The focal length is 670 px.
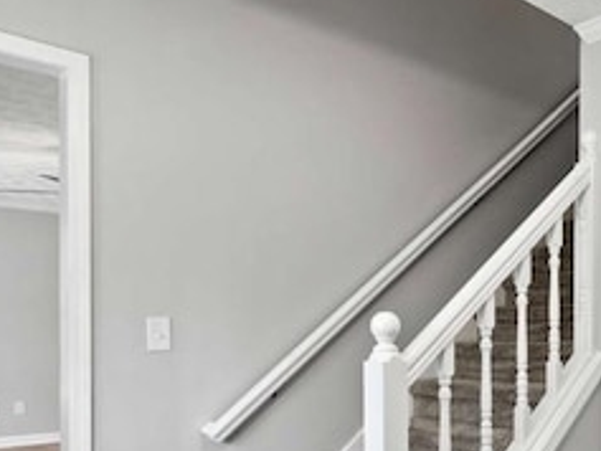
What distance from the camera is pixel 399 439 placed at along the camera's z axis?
1.82 metres

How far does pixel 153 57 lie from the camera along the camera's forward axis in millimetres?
2744

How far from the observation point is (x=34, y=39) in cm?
255

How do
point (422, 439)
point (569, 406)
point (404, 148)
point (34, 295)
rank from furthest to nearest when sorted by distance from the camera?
point (34, 295), point (404, 148), point (422, 439), point (569, 406)

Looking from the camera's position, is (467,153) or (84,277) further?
(467,153)

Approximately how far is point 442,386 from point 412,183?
4.90 ft

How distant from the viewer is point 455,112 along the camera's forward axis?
3538mm

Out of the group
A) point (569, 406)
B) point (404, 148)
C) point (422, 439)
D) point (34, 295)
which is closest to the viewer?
point (569, 406)

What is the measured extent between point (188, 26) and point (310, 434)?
164 centimetres

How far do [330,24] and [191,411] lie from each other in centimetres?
175

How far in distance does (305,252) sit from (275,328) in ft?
1.15

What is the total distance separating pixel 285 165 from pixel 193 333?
0.78 m

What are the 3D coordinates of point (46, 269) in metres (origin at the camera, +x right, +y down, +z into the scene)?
(-2.39, 0.53, 7.77)

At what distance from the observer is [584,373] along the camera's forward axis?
2.33m

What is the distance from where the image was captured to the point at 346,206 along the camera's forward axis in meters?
3.08

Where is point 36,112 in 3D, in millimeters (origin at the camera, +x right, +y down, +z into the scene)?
(-1431, -601, 4701)

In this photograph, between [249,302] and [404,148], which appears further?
[404,148]

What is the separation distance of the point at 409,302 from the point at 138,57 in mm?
1502

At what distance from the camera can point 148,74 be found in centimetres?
272

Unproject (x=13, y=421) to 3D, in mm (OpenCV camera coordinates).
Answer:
(-2712, 2028, 7510)

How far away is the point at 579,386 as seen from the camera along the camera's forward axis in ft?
7.55

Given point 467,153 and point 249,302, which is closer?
point 249,302

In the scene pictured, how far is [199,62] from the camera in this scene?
2832mm
